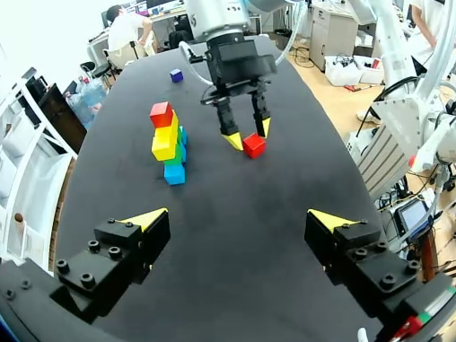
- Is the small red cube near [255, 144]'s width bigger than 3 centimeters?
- yes
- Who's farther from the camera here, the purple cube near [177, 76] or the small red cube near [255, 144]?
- the purple cube
